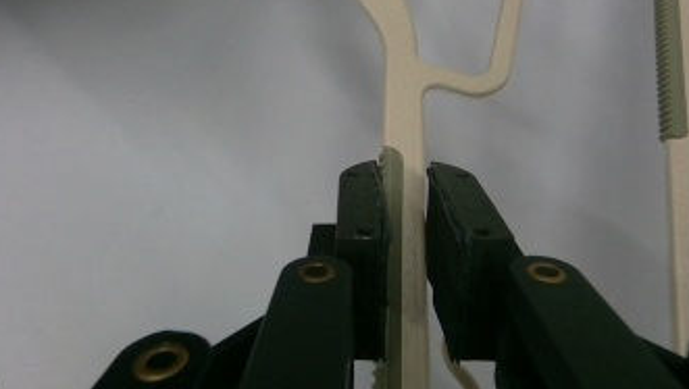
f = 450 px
camera-to-point (55, 182) distance: 17.2 cm
point (307, 21) depth estimate: 18.3 cm
nearer to lens (point (373, 200) / point (26, 200)): point (373, 200)
sensor-to-point (317, 67) distance: 17.5 cm
